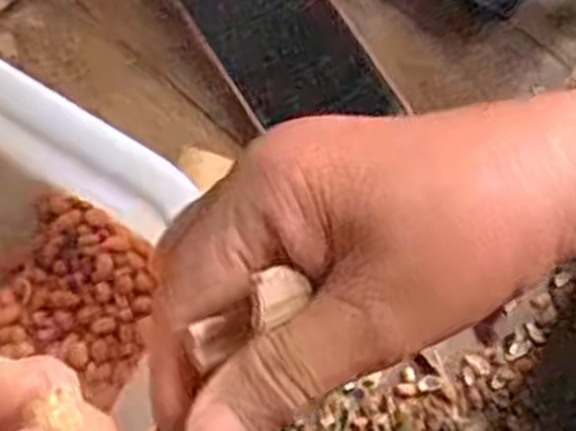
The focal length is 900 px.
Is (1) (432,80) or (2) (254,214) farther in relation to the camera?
(1) (432,80)

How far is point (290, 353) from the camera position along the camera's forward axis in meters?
0.225

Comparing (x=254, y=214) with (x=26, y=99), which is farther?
(x=26, y=99)

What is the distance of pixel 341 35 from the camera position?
1.699 feet

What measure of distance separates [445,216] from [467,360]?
57.6 centimetres

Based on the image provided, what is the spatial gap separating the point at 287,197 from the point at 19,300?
0.878 feet

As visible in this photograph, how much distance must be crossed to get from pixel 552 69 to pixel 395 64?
0.093m

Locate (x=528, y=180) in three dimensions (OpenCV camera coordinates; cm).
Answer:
(5.9, -0.9, 21.6)

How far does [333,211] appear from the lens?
0.728 feet

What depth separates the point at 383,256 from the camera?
8.70 inches

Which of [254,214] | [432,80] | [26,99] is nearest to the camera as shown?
[254,214]

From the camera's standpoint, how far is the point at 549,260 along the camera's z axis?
0.220m

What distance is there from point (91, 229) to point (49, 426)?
0.236 m

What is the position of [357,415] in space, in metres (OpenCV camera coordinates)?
(0.059, 0.165, 0.762)

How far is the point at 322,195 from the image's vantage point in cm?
22.2

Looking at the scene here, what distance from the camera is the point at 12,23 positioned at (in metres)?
0.540

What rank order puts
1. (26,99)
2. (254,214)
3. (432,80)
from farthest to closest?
(432,80) → (26,99) → (254,214)

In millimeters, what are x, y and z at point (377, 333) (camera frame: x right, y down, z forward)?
(22, 29, 222)

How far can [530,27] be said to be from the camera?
0.510 m

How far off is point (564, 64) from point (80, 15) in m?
0.285

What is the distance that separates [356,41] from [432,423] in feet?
1.248

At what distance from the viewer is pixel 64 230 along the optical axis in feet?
1.484
